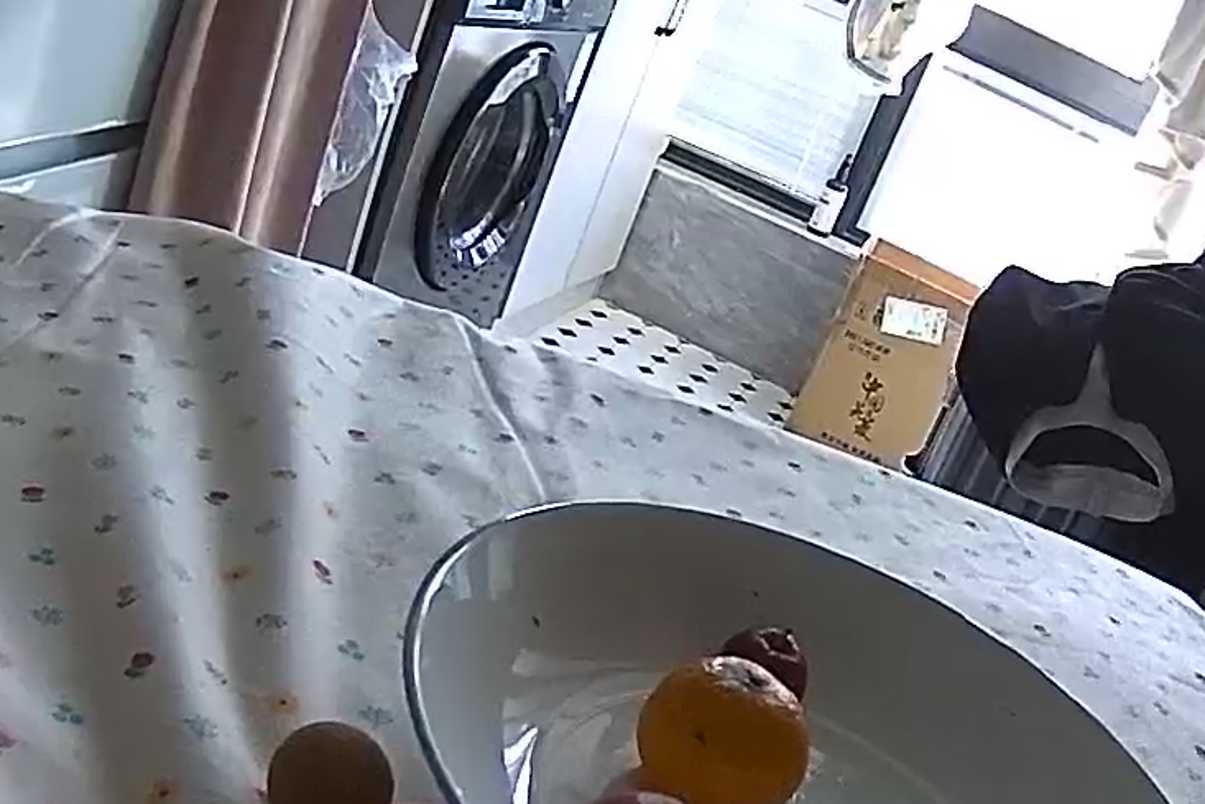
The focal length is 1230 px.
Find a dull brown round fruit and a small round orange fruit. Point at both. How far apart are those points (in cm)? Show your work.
Dull brown round fruit: pixel (329, 773), depth ≈ 23.6 cm
Small round orange fruit: pixel (722, 737), depth ≈ 27.4 cm
Offset in the image plane ≈ 8.0 cm
Depth offset = 27.4 - 23.6 = 3.8 cm
Total distance = √(offset in the image plane² + depth offset²) = √(8.0² + 3.8²) = 8.9 cm
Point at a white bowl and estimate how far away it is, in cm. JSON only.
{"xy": [959, 781], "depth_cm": 32.7}
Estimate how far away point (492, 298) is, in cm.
217.9
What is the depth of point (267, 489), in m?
0.336
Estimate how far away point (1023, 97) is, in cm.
248.4
